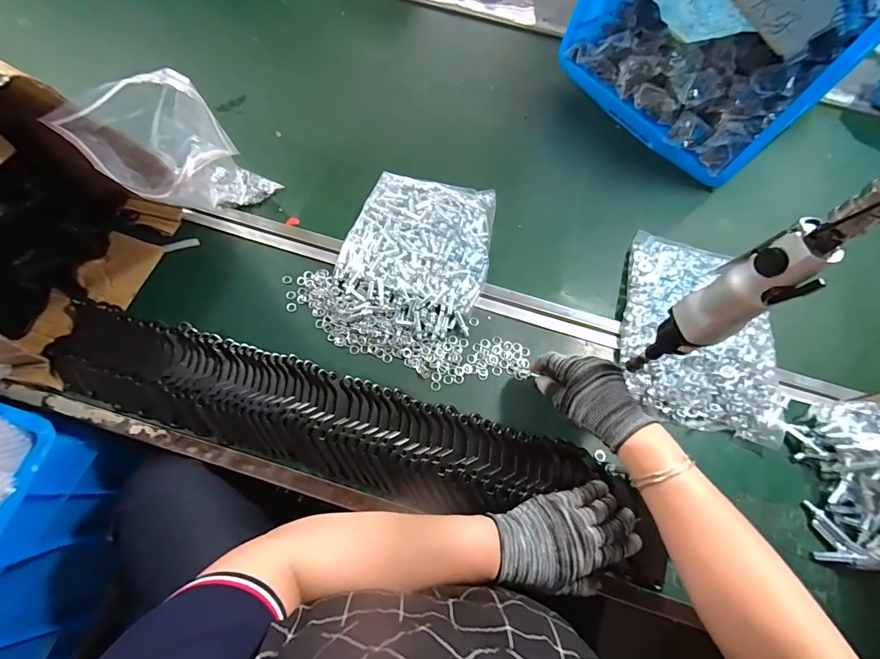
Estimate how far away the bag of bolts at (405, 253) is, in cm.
56.2
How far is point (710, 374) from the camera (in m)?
0.51
